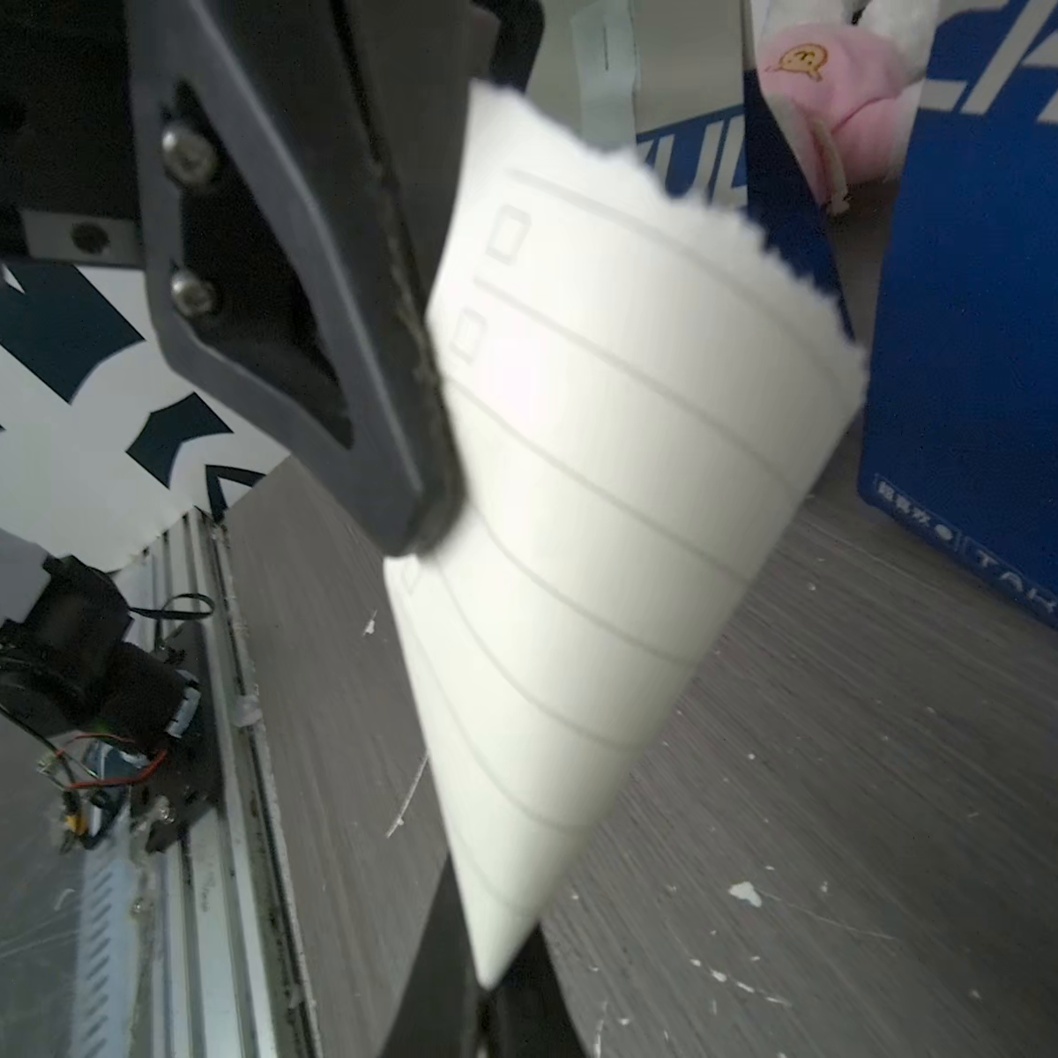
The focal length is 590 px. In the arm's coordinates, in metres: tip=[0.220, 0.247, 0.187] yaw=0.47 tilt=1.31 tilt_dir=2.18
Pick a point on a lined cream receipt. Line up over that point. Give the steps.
Lined cream receipt: pixel (657, 376)
Going straight down, the gripper lands at: (738, 1050)
Error right in the image ≈ 0.048 m, ignoring height (the point only appears left of the landing spot because of the viewpoint)
Error up in the image ≈ 0.010 m
Image right, in the arm's axes = (cos(yaw), sin(yaw)) = (cos(0.47), sin(0.47)) = (0.892, 0.453)
Image up, in the arm's axes = (-sin(yaw), cos(yaw)) = (-0.453, 0.892)
Move = error right × image right + error up × image up = 0.048 × (0.892, 0.453) + 0.010 × (-0.453, 0.892) = (0.038, 0.031) m
Goal = tip + move = (0.220, 0.247) + (0.038, 0.031) = (0.258, 0.278) m
Distance to move = √(0.038² + 0.031²) = 0.049 m
Already lined up (within 0.02 m)? 0.049 ≥ 0.02, so no
